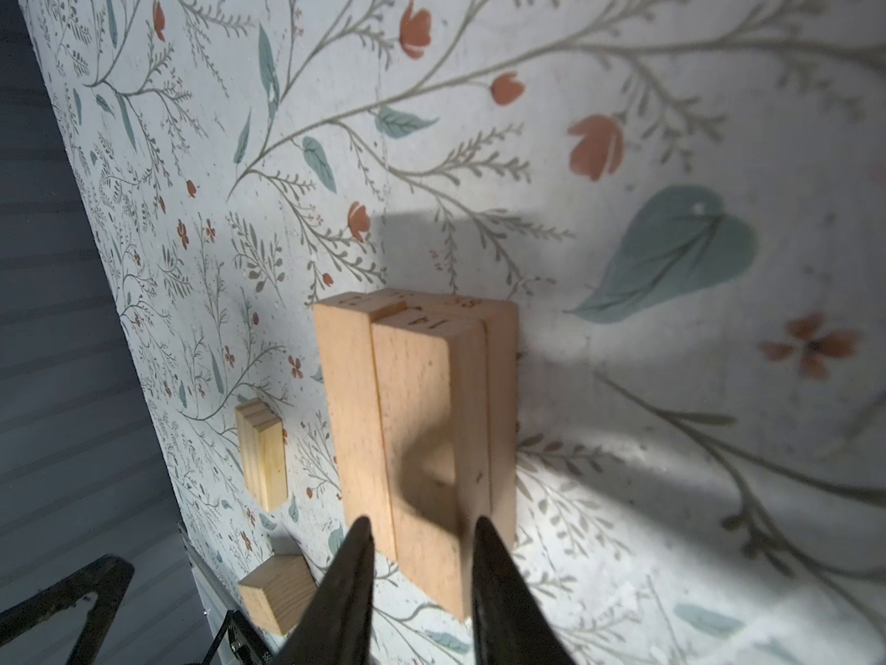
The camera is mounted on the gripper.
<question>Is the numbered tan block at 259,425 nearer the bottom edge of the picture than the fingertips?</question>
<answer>No.</answer>
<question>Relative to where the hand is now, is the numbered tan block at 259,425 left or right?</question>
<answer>Confirmed: left.</answer>
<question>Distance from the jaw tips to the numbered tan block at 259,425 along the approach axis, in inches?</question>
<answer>Still 4.0 in.</answer>
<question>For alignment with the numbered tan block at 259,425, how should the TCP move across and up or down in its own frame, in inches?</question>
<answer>Go 3.5 in left and 2.1 in down.</answer>
